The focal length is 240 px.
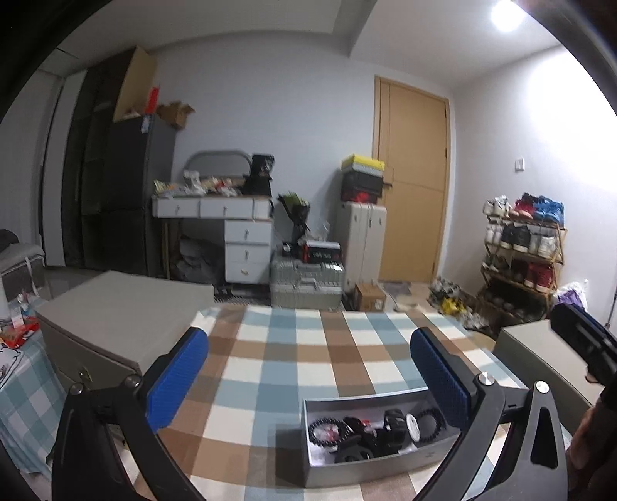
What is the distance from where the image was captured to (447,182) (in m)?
2.111

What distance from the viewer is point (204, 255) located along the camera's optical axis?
5.910 ft

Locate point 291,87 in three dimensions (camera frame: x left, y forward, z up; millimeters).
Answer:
(166, 1770, 1642)

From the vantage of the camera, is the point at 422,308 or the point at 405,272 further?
the point at 405,272

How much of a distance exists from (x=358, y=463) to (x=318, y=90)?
244.5 cm

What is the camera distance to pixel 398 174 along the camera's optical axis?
2075 millimetres

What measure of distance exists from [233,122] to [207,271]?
1.359 m

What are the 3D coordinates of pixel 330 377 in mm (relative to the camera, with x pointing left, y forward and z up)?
(-37, 375, -195)

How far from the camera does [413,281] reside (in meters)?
2.375

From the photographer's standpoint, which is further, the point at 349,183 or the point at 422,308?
the point at 349,183

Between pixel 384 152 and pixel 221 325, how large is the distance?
213.4cm

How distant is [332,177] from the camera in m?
2.031

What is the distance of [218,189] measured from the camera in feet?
5.339

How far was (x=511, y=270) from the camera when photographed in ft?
3.828

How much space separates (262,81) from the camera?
1.725 m

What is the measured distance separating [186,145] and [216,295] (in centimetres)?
143.3

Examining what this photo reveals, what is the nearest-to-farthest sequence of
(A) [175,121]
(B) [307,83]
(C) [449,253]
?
1. (A) [175,121]
2. (B) [307,83]
3. (C) [449,253]
